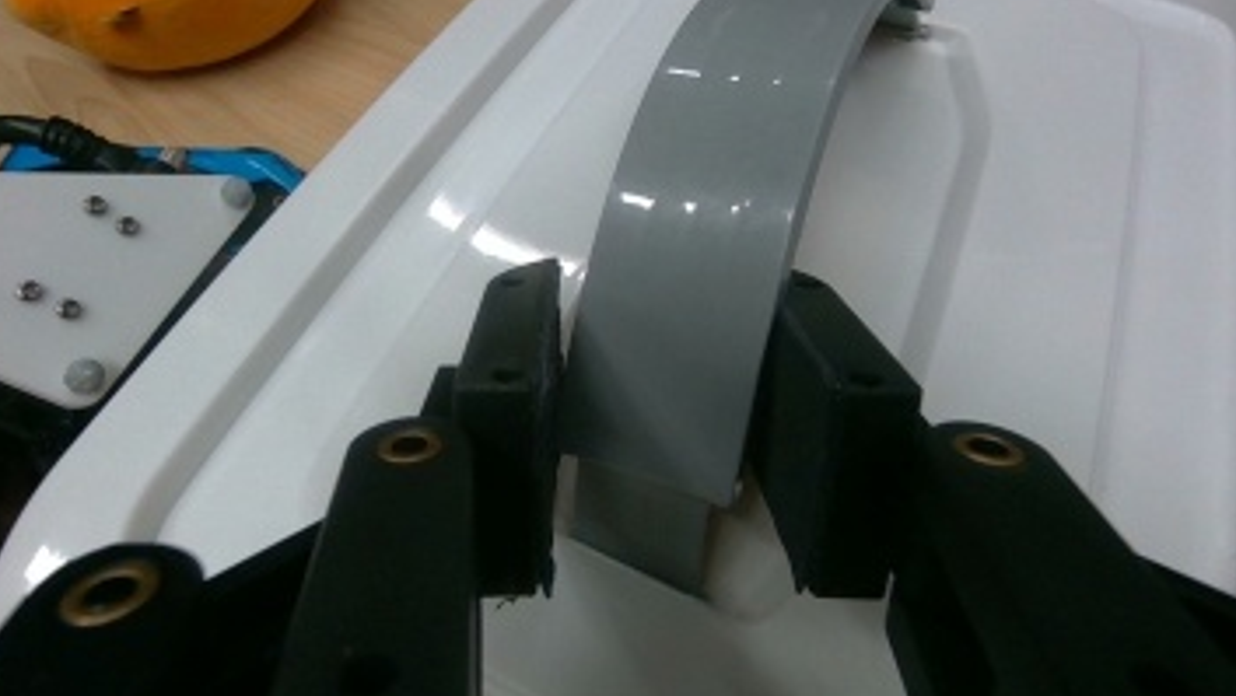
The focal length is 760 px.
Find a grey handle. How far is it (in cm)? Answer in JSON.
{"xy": [723, 250], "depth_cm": 8.9}
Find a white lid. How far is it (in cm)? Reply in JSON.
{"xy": [1062, 225], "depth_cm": 13.1}
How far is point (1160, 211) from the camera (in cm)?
13.0
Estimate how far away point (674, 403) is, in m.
0.090
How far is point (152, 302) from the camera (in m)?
0.159
